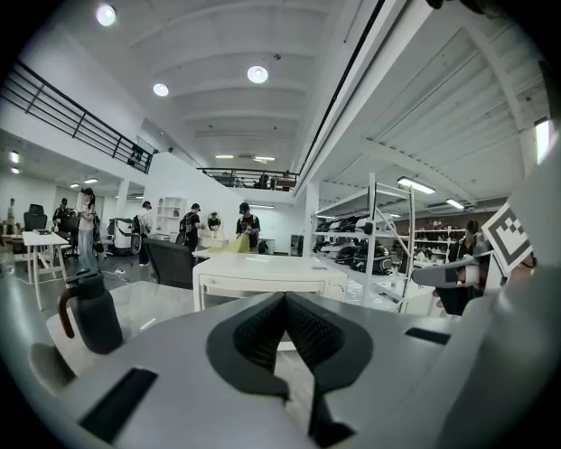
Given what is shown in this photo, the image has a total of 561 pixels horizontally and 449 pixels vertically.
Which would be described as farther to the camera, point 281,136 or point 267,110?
point 281,136

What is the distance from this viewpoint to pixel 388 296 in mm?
1362

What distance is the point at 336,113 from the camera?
1384 millimetres

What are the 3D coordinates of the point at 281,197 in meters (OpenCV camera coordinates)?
(0.035, -1.094, 5.426)

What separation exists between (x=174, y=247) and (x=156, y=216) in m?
4.14

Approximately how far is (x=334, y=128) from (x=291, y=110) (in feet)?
12.49

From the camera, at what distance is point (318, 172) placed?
8.381 ft

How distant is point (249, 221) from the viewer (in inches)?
93.90

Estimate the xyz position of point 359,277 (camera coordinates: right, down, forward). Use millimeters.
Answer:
(790, 537, 1206)

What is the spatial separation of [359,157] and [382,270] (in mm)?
2033

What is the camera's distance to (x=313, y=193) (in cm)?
310.7

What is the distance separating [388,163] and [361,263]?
2.16 metres

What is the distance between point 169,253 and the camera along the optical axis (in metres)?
0.76

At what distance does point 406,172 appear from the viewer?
86.00 inches

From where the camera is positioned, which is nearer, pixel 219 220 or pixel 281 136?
pixel 219 220

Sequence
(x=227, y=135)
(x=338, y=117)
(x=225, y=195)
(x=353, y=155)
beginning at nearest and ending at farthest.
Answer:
(x=338, y=117) < (x=353, y=155) < (x=225, y=195) < (x=227, y=135)

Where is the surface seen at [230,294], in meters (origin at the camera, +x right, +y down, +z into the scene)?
(-0.114, 0.160, 0.283)

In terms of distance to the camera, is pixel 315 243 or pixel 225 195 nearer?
pixel 315 243

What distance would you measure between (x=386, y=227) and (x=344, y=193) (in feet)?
10.86

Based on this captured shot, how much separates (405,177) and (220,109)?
6144 mm

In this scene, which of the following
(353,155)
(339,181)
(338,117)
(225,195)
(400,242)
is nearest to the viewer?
(400,242)

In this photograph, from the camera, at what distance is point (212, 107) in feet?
12.76

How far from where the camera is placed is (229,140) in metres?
5.68
